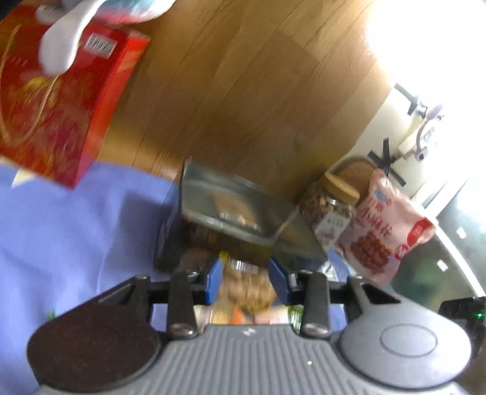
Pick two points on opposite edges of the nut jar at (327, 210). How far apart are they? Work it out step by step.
Real span ≈ 11.0 cm
Opposite edges: (304, 193), (347, 225)
Apparent span = √((347 − 304)² + (225 − 193)²) = 54 px
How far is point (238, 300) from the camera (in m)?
0.219
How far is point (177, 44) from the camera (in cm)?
25.3
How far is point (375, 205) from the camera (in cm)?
47.8
